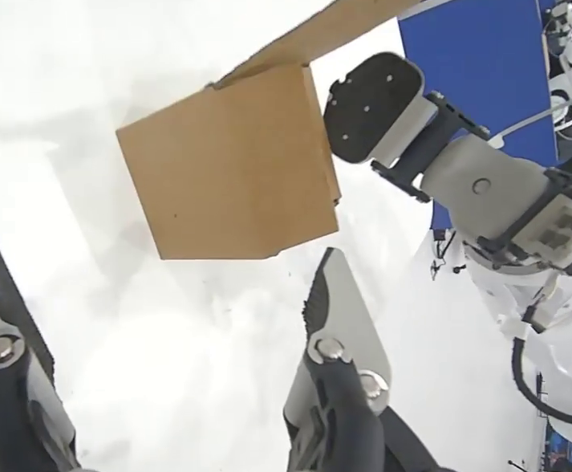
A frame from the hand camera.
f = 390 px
the spot at pixel (6, 80) z distance from camera (centimetres)	15
straight-line distance the spot at pixel (211, 274) to the spot at pixel (6, 80) (centimetres)	16
the spot at pixel (569, 30) depth (centimetres)	188
depth at the spot at pixel (211, 274) (centimetres)	26
